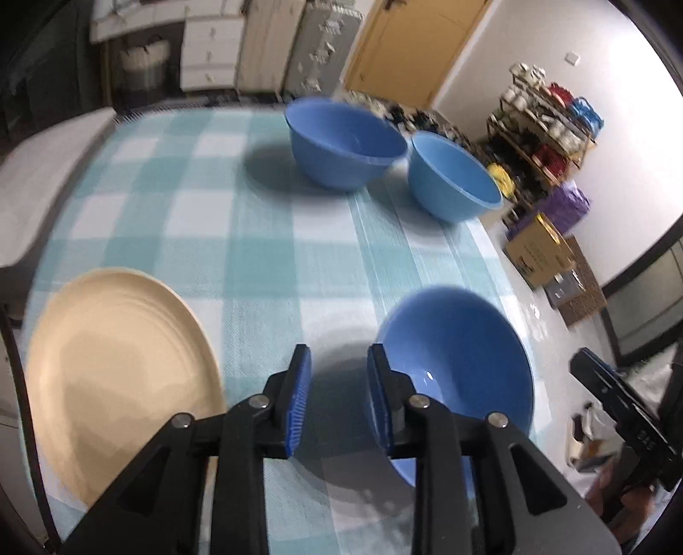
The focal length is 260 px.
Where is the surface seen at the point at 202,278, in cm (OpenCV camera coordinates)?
(-13.1, -0.5, 22.8)

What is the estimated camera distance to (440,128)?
1691 millimetres

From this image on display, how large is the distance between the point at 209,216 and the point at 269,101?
149.5cm

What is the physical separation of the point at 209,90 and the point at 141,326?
1.681 m

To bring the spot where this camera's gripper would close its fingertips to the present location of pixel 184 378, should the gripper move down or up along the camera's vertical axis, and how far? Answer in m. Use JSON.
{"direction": "down", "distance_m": 0.037}

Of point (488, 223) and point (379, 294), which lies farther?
point (488, 223)

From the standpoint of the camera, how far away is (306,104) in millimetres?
299

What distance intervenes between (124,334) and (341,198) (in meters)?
0.301

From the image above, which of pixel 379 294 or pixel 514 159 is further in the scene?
pixel 514 159

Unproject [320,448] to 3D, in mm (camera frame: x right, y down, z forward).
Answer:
(-16, 137, 187)

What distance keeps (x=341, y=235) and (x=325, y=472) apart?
25.1cm

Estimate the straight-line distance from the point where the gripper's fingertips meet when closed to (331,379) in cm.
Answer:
10.3

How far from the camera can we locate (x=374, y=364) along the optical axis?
3.98 inches

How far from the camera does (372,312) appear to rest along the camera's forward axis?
0.268 metres

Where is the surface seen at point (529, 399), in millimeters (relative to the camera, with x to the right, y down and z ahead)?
(171, 104, 173)

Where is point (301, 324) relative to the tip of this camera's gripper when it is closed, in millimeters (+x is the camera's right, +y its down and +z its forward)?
(-35, 2, 108)

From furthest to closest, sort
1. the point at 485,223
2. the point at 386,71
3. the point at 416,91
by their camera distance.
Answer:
the point at 416,91 → the point at 386,71 → the point at 485,223

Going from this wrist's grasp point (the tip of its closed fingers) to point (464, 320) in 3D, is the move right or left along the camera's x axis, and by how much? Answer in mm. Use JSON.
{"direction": "right", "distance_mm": 113}

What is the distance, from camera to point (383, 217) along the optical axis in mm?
349

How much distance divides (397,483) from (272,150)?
0.449 m

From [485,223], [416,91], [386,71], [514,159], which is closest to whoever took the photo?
[485,223]

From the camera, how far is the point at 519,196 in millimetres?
1272

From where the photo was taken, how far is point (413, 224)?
0.362m

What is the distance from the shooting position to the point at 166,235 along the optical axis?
23.5 centimetres

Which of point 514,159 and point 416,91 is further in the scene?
point 416,91

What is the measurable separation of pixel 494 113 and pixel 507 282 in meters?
1.622

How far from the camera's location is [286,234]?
28.4 cm
